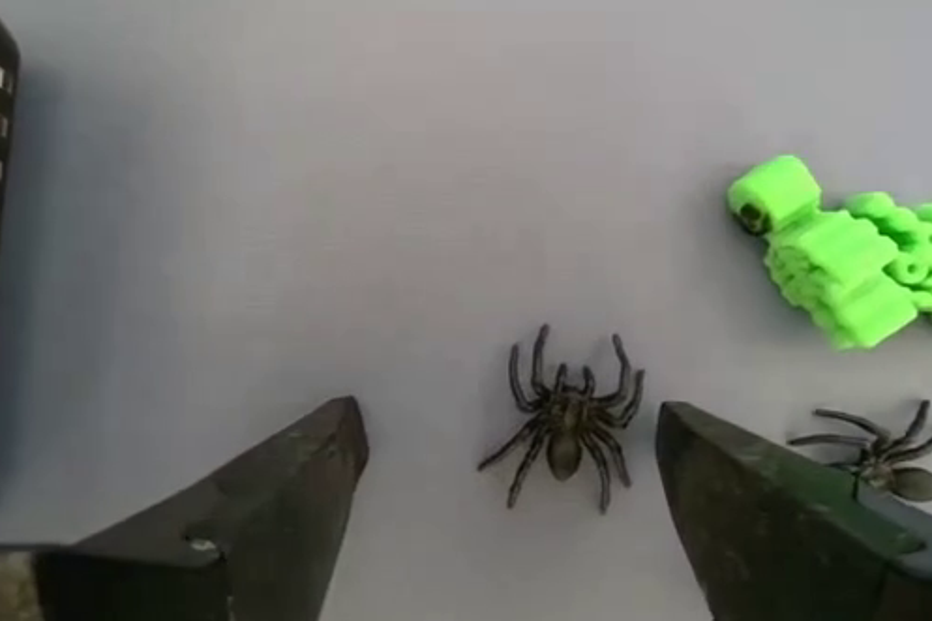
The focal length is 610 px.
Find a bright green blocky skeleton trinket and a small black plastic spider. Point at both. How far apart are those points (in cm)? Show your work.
Bright green blocky skeleton trinket: pixel (872, 263), depth ~ 9.5 cm
Small black plastic spider: pixel (916, 484), depth ~ 10.8 cm
Difference in the image plane ~ 4.2 cm
Depth difference = 10.8 - 9.5 = 1.3 cm
Total distance = sqrt(difference in the image plane**2 + depth difference**2) = sqrt(4.2**2 + 1.3**2) = 4.4 cm
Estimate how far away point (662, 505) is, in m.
0.109
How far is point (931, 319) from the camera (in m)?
0.110
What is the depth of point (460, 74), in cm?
10.3
